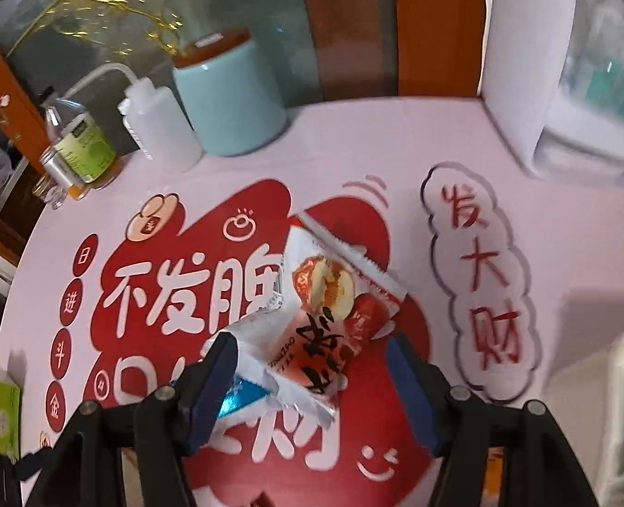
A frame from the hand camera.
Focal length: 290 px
Operator: Who is nearer to the camera, point (348, 288) or point (428, 97)?
Robot: point (348, 288)
Operator: Estimate how far from the lens point (381, 122) is. In millimeters, please. Just the number.
Robot: 302
Operator: Camera-wise, point (229, 461) or point (176, 226), which is closer?
Robot: point (229, 461)
Operator: Tell me the distance from the camera to point (313, 24). In millimeters, please. Just the number.
Robot: 282
